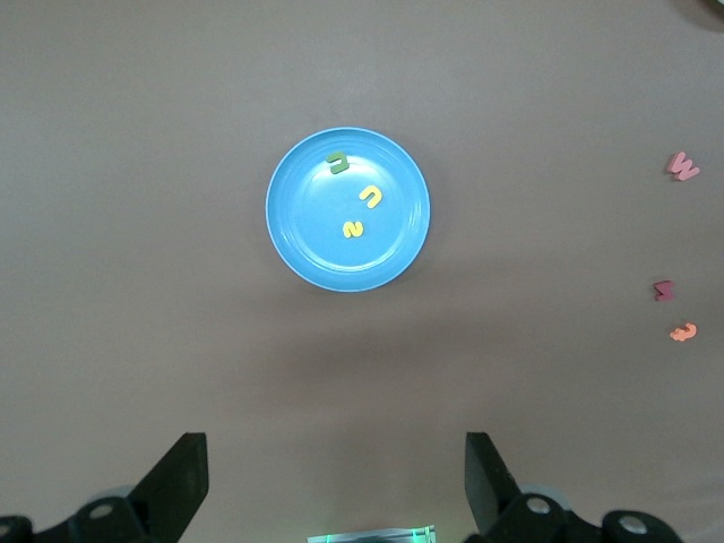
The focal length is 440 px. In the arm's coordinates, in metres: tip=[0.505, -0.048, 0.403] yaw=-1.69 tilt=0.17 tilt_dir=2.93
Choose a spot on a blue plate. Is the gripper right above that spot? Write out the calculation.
Blue plate: at (347, 242)
Spot straight below the gripper: (361, 246)
Offset right in the picture ≈ -0.017 m
Offset up in the picture ≈ 0.005 m
Picture right, in the arm's axes = (cos(yaw), sin(yaw)) = (cos(-1.69), sin(-1.69)) = (-0.119, -0.993)
Picture up, in the arm's axes = (-sin(yaw), cos(yaw)) = (0.993, -0.119)
Move = offset right × picture right + offset up × picture up = -0.017 × (-0.119, -0.993) + 0.005 × (0.993, -0.119) = (0.007, 0.016) m
Goal = tip + move = (0.505, -0.048) + (0.007, 0.016) = (0.512, -0.032) m
Distance to move = √(0.007² + 0.016²) = 0.017 m
Lined up (within 0.02 m)? 0.017 < 0.02, so yes
